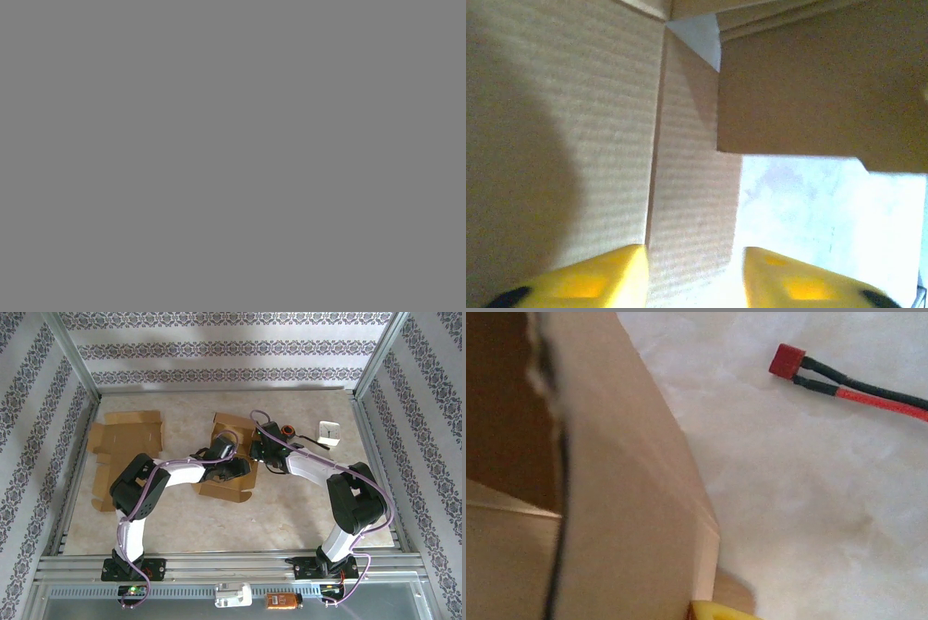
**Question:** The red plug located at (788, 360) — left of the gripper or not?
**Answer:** Nope.

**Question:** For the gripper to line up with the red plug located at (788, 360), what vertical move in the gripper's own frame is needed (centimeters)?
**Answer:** Up 5.1 centimetres.

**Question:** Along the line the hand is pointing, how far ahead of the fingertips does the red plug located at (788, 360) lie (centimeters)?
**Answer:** Roughly 9.4 centimetres.

